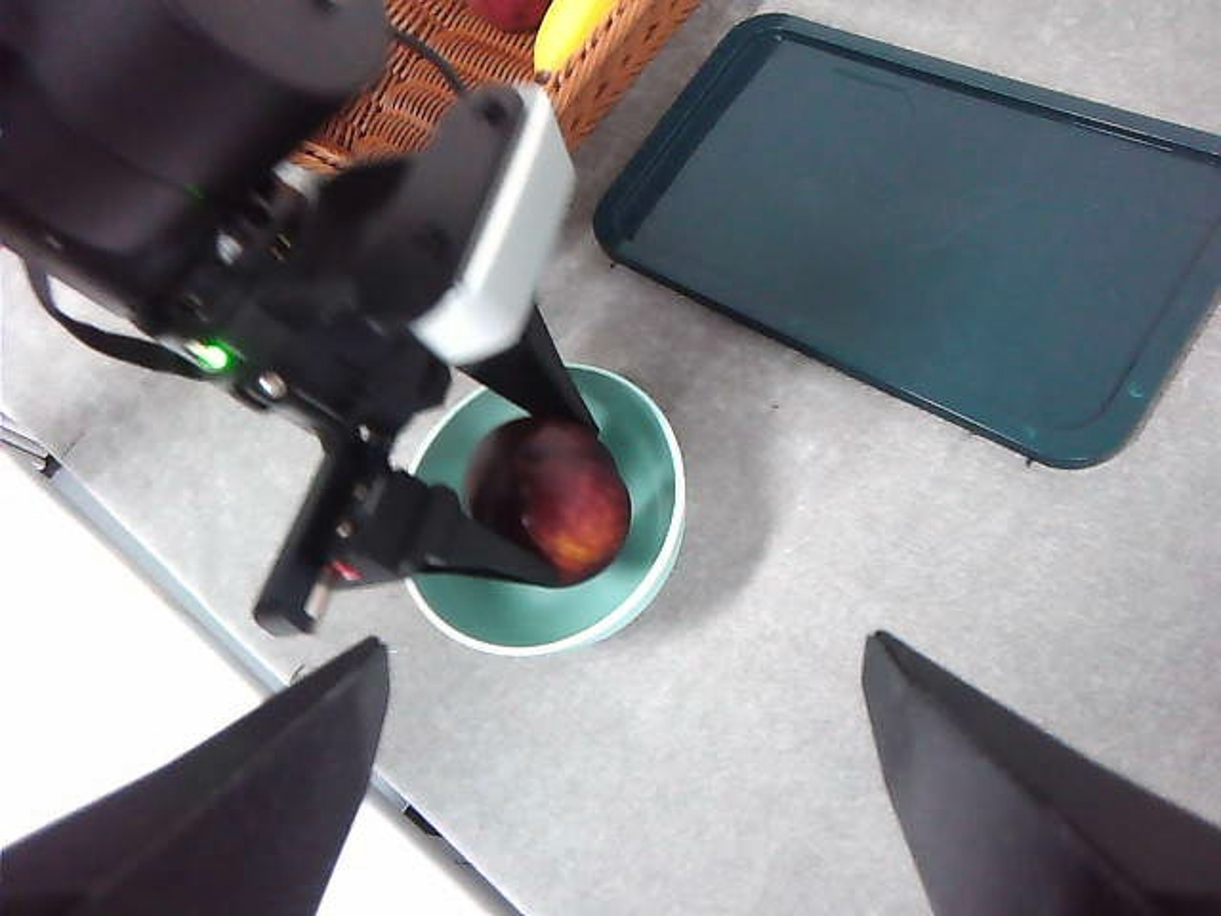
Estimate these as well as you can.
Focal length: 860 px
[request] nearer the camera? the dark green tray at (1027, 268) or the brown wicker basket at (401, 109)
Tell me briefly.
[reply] the dark green tray
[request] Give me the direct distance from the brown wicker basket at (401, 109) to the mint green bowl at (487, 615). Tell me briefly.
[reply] They're about 34 cm apart.
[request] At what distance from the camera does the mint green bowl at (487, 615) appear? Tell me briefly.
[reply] The camera is 34 cm from the mint green bowl at (487, 615).
